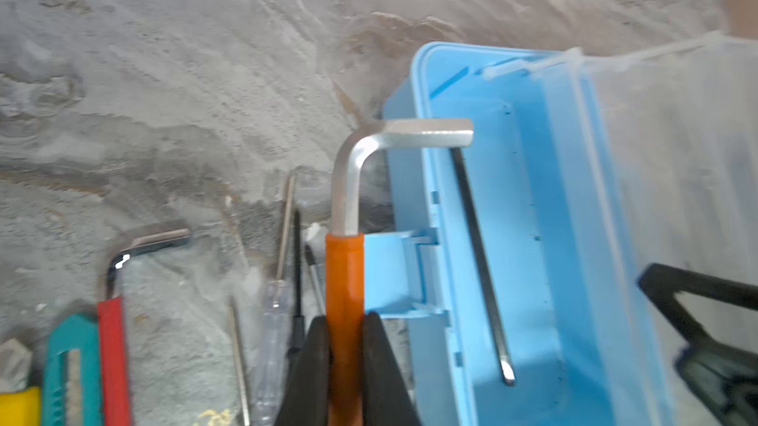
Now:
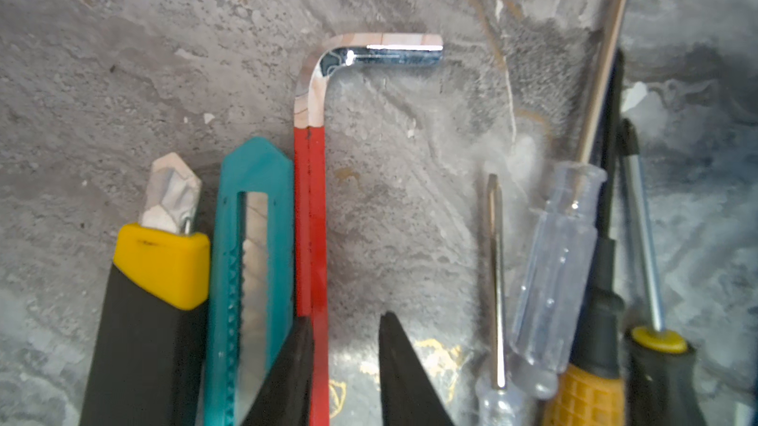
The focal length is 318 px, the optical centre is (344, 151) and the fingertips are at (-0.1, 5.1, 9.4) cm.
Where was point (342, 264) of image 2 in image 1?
[141, 378]
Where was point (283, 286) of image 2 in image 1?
[93, 406]
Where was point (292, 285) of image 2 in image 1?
[101, 403]
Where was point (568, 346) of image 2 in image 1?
[278, 388]
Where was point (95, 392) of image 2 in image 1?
out of view
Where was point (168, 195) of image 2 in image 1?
[8, 368]
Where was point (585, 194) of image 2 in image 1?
[279, 297]
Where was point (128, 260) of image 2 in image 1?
out of view
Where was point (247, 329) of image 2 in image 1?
out of view
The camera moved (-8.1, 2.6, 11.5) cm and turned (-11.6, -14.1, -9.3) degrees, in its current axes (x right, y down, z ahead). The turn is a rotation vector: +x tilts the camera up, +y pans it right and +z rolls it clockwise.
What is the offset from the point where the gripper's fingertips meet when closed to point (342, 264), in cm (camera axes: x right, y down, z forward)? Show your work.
In image 1: (141, 378)
Lens distortion: small
Corrected for the turn = (141, 378) rotated by (11.6, 14.1, 9.3) degrees = (230, 251)
Disparity in x = 230 - 342 = -112 px
Pixels from centre = 230 - 344 = -114 px
Depth = (focal length × move right - pixels from centre × move ahead) / disparity = (318 × (-8.1) - (-114) × 11.5) / (-112) = (-2575.8 - (-1311)) / (-112) = -1264.8 / (-112) = 11.3 cm
Right of the camera ≈ -0.1 cm
Down from the camera ≈ 3.7 cm
From the fingertips = (right, down, depth) - fingertips = (-0.1, 3.7, 11.3) - (-0.1, 5.1, 9.4) = (0.0, -1.4, 1.9) cm
Between the fingers? no
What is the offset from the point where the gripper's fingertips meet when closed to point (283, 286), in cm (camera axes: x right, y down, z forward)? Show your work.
In image 1: (93, 406)
Lens distortion: small
Corrected for the turn = (93, 406) rotated by (11.6, 14.1, 9.3) degrees = (196, 261)
Disparity in x = 196 - 283 = -87 px
Pixels from centre = 196 - 344 = -148 px
Depth = (focal length × move right - pixels from centre × move ahead) / disparity = (318 × (-8.1) - (-148) × 11.5) / (-87) = (-2575.8 - (-1702)) / (-87) = -873.8 / (-87) = 10.0 cm
Right of the camera ≈ -1.9 cm
Down from the camera ≈ 4.0 cm
From the fingertips = (right, down, depth) - fingertips = (-1.9, 4.0, 10.0) - (-0.1, 5.1, 9.4) = (-1.8, -1.1, 0.6) cm
Between the fingers? maybe
